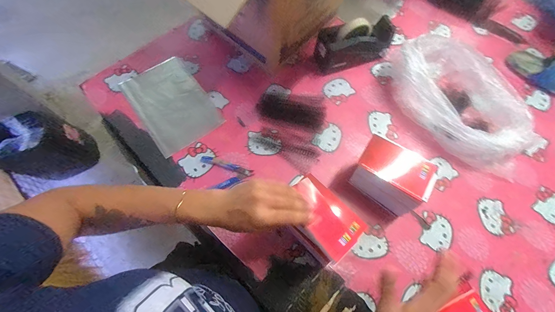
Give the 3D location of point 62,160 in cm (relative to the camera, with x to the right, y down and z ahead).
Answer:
(-112.2, 2.1, 136.4)

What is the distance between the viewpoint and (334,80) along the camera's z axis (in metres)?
0.715

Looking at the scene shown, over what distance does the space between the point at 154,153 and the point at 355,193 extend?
18.99 inches

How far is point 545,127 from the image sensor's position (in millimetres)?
702

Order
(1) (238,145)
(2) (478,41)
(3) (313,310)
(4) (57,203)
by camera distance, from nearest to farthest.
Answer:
(4) (57,203)
(3) (313,310)
(1) (238,145)
(2) (478,41)

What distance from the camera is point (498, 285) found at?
0.537m

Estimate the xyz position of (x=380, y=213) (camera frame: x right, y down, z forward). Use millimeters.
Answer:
(227, 128, 582)

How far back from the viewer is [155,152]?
631 millimetres

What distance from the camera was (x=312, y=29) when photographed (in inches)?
28.18

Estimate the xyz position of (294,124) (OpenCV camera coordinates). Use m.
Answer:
(0.042, -0.080, 0.661)

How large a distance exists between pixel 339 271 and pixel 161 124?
1.758 ft

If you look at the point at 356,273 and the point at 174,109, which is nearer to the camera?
the point at 356,273

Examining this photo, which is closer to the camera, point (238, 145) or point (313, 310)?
point (313, 310)

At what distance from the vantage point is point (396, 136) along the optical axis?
666mm

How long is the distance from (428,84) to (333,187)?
33.2 cm

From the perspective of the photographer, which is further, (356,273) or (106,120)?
(106,120)

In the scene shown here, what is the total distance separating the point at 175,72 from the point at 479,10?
3.300 ft

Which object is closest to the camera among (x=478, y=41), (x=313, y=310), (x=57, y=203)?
(x=57, y=203)

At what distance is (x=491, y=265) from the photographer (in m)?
0.553

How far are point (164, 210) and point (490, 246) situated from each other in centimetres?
66.9

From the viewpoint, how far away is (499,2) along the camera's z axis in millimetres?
867

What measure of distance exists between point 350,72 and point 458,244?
0.492 m

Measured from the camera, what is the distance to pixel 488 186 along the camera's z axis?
0.618 meters
